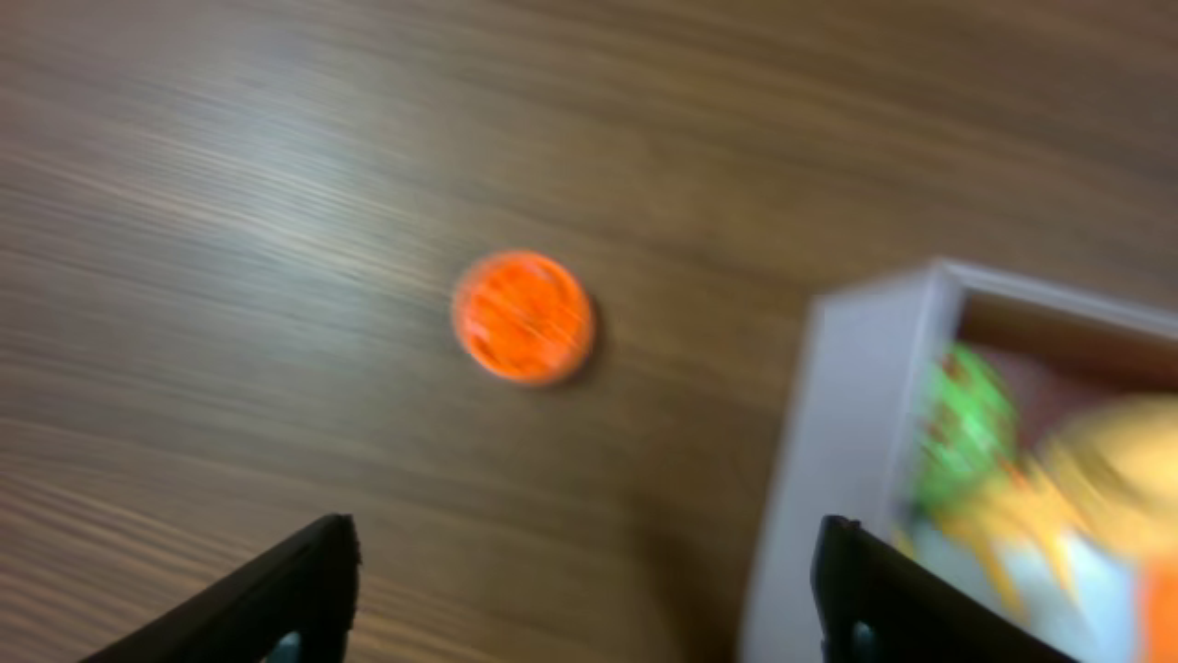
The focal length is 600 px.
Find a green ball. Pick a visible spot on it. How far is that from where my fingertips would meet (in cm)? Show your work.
Where the fingertips would meet: pixel (585, 544), depth ≈ 9.5 cm
Green ball: pixel (967, 433), depth ≈ 20.3 cm
Ahead = object depth - fingertip depth = 20.3 - 9.5 = 10.8 cm
Right of the fingertips ≈ 13.0 cm
Down from the fingertips ≈ 0.1 cm
Straight-line distance = √(ahead² + right² + down²) = √(10.8² + 13.0² + 0.1²) = 16.9 cm
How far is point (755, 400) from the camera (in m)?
0.266
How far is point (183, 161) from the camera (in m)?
0.265
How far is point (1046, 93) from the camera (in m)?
0.283
